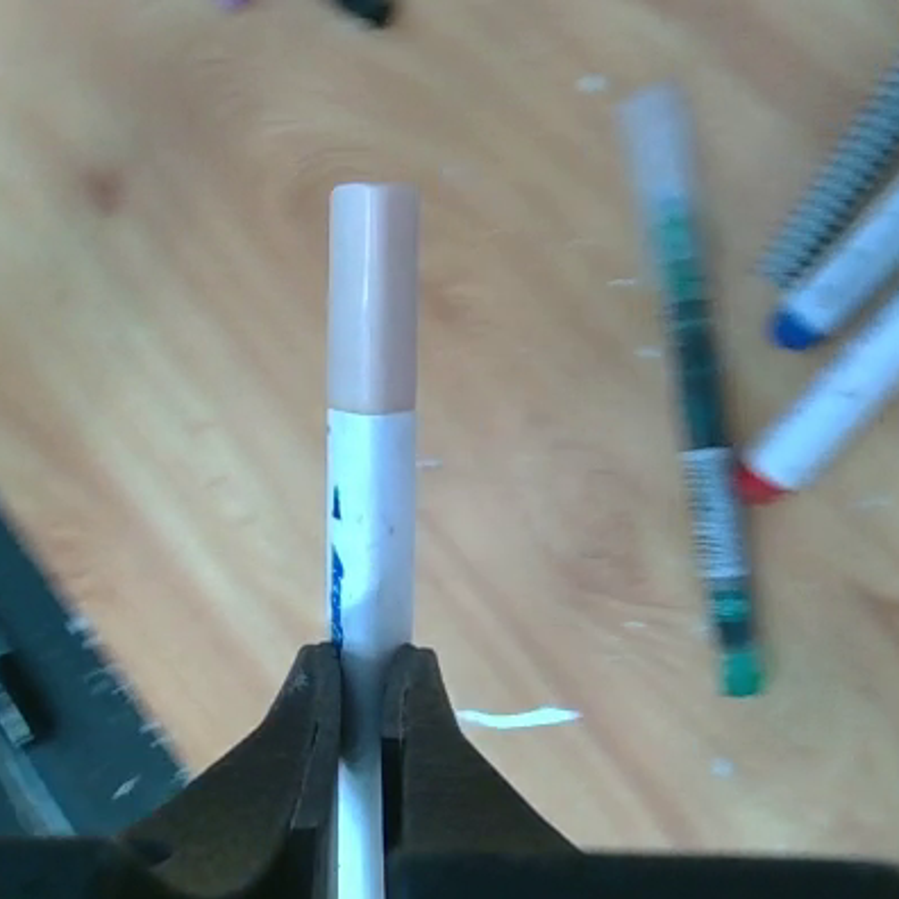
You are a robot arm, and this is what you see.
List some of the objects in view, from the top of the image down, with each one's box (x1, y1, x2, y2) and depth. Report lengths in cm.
1. green marker: [620, 84, 763, 697], 22.4 cm
2. white marker blue tip: [767, 309, 824, 352], 21.3 cm

